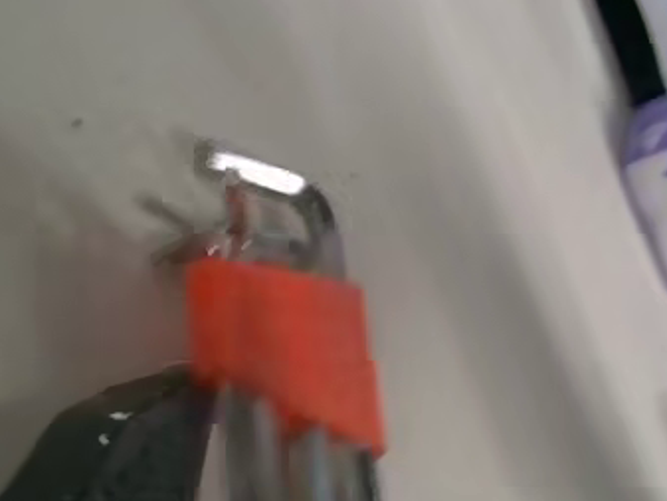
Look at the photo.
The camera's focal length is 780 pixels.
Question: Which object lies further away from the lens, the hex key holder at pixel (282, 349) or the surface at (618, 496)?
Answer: The surface at (618, 496) is the more distant one.

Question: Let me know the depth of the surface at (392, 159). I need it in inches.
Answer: That's 7.1 in.

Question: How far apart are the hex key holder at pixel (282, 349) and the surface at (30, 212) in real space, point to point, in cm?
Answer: About 3.3 cm, straight-line.

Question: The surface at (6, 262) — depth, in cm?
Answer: It's 8.7 cm away.

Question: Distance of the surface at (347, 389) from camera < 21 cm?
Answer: yes

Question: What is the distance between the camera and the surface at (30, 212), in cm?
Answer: Close to 9.3 cm.

